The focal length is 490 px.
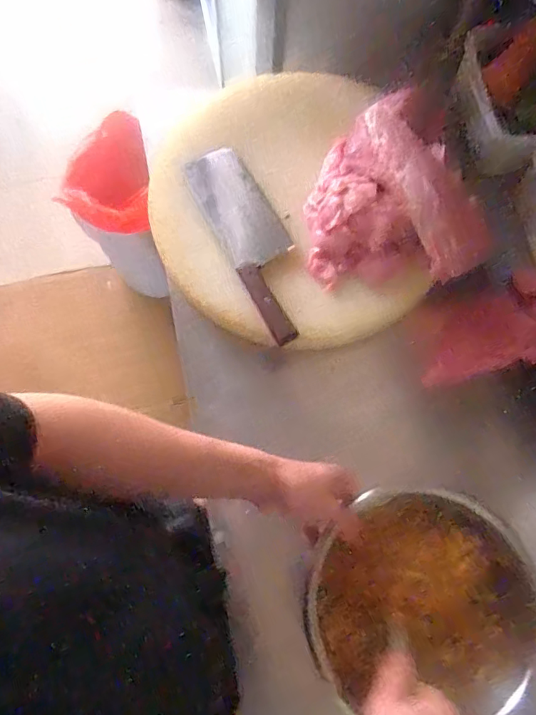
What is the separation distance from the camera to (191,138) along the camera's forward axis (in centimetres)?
70.2

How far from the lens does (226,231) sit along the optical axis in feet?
2.12

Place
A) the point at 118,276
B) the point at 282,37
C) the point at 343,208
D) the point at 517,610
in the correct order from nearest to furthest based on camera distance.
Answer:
1. the point at 517,610
2. the point at 343,208
3. the point at 282,37
4. the point at 118,276

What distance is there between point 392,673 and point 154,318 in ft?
3.83

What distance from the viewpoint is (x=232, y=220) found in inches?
25.67

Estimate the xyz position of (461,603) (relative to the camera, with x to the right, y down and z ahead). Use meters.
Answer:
(0.204, 0.258, 0.513)

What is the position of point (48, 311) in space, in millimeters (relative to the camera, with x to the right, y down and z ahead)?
(-660, -138, 1470)

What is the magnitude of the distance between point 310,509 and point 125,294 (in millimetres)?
1125

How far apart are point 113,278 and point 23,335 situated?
323mm

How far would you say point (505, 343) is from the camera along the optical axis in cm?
64.9

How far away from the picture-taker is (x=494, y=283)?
0.65 m

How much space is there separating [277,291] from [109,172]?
792mm

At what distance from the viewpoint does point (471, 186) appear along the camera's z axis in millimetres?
615

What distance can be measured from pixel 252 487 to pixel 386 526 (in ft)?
0.55

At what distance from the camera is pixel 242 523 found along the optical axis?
588 mm

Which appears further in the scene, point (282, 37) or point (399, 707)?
point (282, 37)

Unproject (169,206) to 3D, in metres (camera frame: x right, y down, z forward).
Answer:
(-0.131, -0.202, 0.651)

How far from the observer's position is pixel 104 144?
1174 mm

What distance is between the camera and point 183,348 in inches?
25.55

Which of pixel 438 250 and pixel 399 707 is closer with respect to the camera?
pixel 399 707

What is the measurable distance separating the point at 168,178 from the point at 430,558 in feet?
1.90

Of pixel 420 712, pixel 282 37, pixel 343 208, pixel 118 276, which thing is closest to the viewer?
pixel 420 712

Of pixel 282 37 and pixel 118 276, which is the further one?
pixel 118 276
